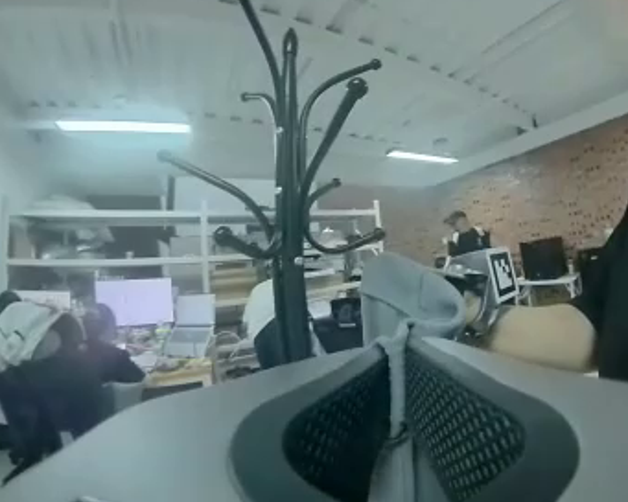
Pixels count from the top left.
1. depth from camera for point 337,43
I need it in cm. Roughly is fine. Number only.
162
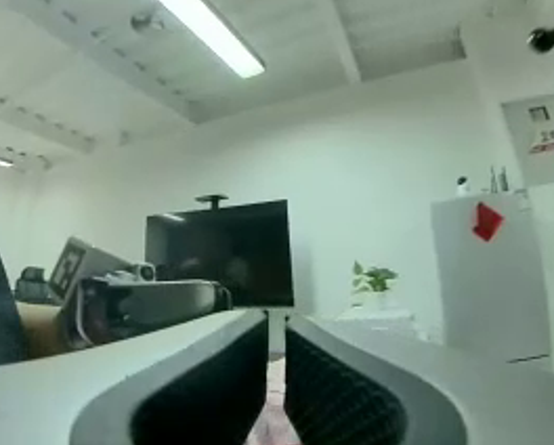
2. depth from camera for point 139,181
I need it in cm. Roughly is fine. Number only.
327
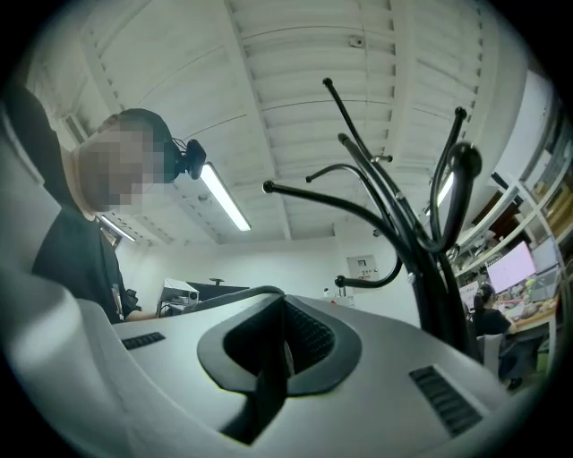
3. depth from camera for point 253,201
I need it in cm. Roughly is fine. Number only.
210
